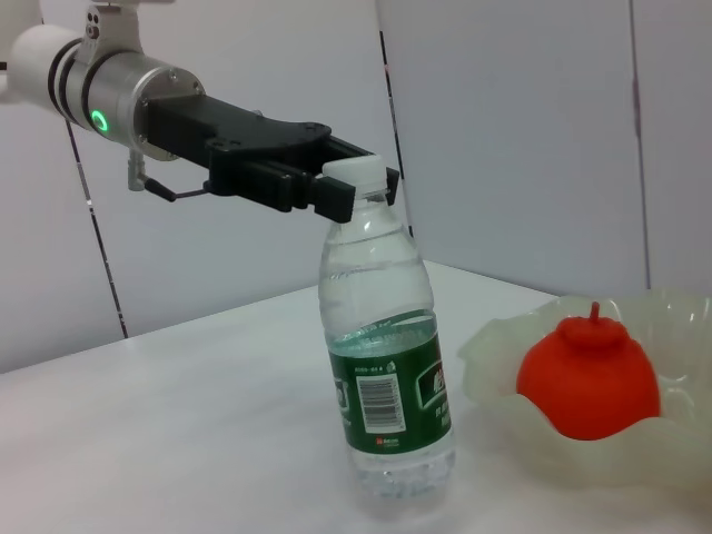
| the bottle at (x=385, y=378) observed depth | 14.5 in |
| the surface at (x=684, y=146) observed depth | 21.4 in |
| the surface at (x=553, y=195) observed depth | 27.4 in |
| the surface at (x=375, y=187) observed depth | 14.4 in |
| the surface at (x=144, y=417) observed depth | 23.8 in |
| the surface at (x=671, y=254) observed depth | 23.0 in |
